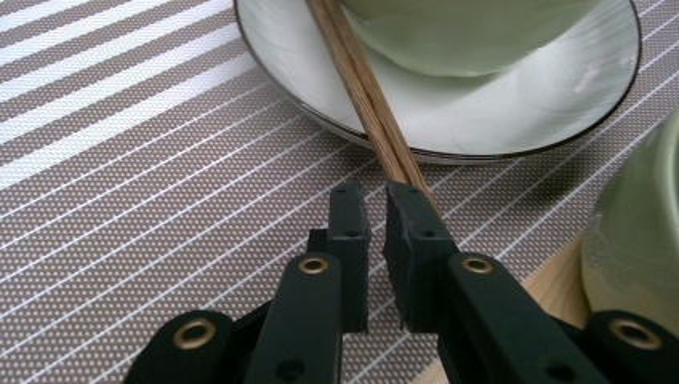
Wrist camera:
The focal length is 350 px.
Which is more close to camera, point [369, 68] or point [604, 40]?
point [369, 68]
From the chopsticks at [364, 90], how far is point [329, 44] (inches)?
1.0
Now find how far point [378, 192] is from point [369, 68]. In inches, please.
2.0
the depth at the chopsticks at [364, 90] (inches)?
4.8
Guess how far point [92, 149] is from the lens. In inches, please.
5.9
